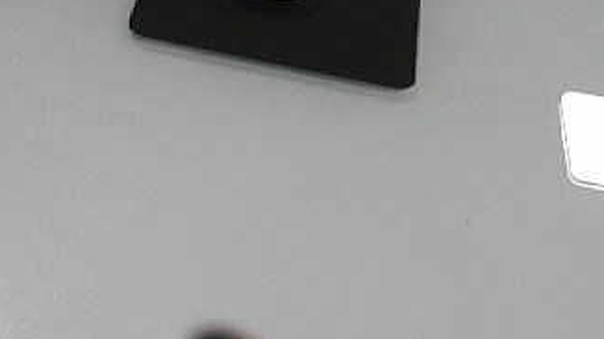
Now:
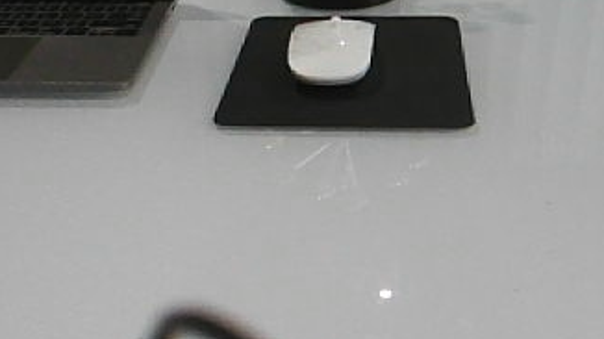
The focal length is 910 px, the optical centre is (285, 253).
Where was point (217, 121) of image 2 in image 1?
[134, 27]
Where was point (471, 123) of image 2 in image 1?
[411, 82]
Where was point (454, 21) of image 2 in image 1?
out of view
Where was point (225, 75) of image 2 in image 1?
out of view
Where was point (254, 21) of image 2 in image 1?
out of view
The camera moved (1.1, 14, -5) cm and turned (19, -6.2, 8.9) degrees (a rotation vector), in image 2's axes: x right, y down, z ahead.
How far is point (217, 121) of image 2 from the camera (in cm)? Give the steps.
Same point in image 1: (134, 27)
Lens distortion: small
Corrected for the turn = (134, 27) rotated by (-19, 6.2, -8.9) degrees = (228, 351)
Disparity in y = 351 − 121 = 230 px
Pixels from centre = 351 − 253 = 98 px
Depth = (focal length × move down − pixels from centre × move ahead) ÷ disparity = (910 × 14 − 98 × (-5)) ÷ 230 = (12740 − (-490)) ÷ 230 = 13230 ÷ 230 = 57.5 cm
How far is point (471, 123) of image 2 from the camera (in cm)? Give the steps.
Same point in image 1: (411, 82)
Lens distortion: small
Corrected for the turn = (411, 82) rotated by (-19, 6.2, -8.9) degrees = (507, 360)
Disparity in y = 360 − 123 = 237 px
Pixels from centre = 360 − 253 = 107 px
Depth = (focal length × move down − pixels from centre × move ahead) ÷ disparity = (910 × 14 − 107 × (-5)) ÷ 237 = (12740 − (-535)) ÷ 237 = 13275 ÷ 237 = 56.0 cm
